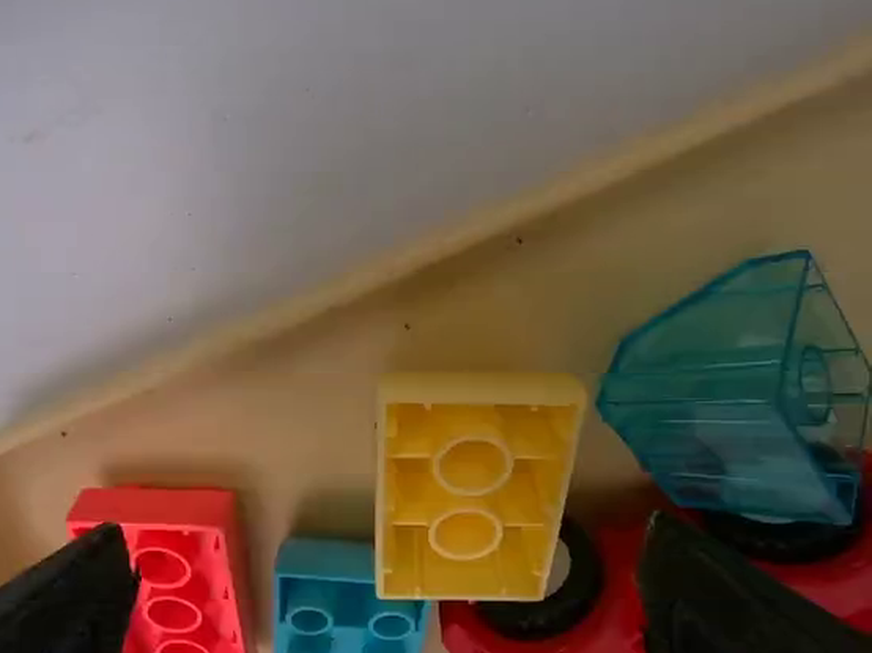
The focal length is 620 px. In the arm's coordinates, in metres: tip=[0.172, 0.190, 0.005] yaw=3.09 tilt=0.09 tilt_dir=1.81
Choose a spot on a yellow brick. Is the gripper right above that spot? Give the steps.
Yellow brick: pixel (479, 488)
Going straight down, the gripper lands at: (383, 494)
Error right in the image ≈ 0.017 m
Error up in the image ≈ 0.001 m
Image right, in the arm's axes = (cos(yaw), sin(yaw)) = (cos(3.09), sin(3.09)) = (-0.999, 0.052)
Image up, in the arm's axes = (-sin(yaw), cos(yaw)) = (-0.052, -0.999)
Move = error right · image right + error up · image up = 0.017 · (-0.999, 0.052) + 0.001 · (-0.052, -0.999) = (-0.017, 0.000) m
Goal = tip + move = (0.172, 0.190) + (-0.017, 0.000) = (0.155, 0.190) m
Length of the move = √((-0.017)² + 0.000²) = 0.017 m
Lined up (within 0.02 m)? 0.017 < 0.02, so yes
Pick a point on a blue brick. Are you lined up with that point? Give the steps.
Blue brick: pixel (345, 623)
Going straight down, the gripper lands at: (383, 494)
Error right in the image ≈ -0.008 m
Error up in the image ≈ -0.040 m
Image right, in the arm's axes = (cos(yaw), sin(yaw)) = (cos(3.09), sin(3.09)) = (-0.999, 0.052)
Image up, in the arm's axes = (-sin(yaw), cos(yaw)) = (-0.052, -0.999)
Move = error right · image right + error up · image up = -0.008 · (-0.999, 0.052) + (-0.040) · (-0.052, -0.999) = (0.010, 0.040) m
Goal = tip + move = (0.172, 0.190) + (0.010, 0.040) = (0.182, 0.230) m
Length of the move = √(0.010² + 0.040²) = 0.041 m
Lined up (within 0.02 m)? 0.041 ≥ 0.02, so no
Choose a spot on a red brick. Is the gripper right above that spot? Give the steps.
Red brick: pixel (181, 590)
Going straight down, the gripper lands at: (383, 494)
Error right in the image ≈ -0.045 m
Error up in the image ≈ -0.041 m
Image right, in the arm's axes = (cos(yaw), sin(yaw)) = (cos(3.09), sin(3.09)) = (-0.999, 0.052)
Image up, in the arm's axes = (-sin(yaw), cos(yaw)) = (-0.052, -0.999)
Move = error right · image right + error up · image up = -0.045 · (-0.999, 0.052) + (-0.041) · (-0.052, -0.999) = (0.047, 0.039) m
Goal = tip + move = (0.172, 0.190) + (0.047, 0.039) = (0.219, 0.229) m
Length of the move = √(0.047² + 0.039²) = 0.061 m
Lined up (within 0.02 m)? 0.061 ≥ 0.02, so no
